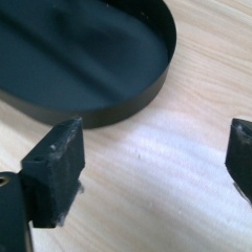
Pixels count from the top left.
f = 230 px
Please tell me the depth of the black tray near [146, 99] as seen from the camera. Use cm.
Answer: 17.2 centimeters.
Of the point at [109, 87] and the point at [193, 241], which sits deeper in the scene?
Answer: The point at [109, 87].
Out of the point at [19, 198] and the point at [243, 214], which one is the farther away?
Answer: The point at [243, 214].
Tell me the distance from the viewpoint to the point at [100, 177]. Use cm.
Answer: 16.0 centimeters.
How far are the black tray near [146, 99] and the point at [155, 212] from each other in cm?
Answer: 8.1 centimeters.
Estimate, in the real 3D scene, the distance from the point at [19, 198] to the point at [193, 241]. Use cm.
Answer: 12.3 centimeters.
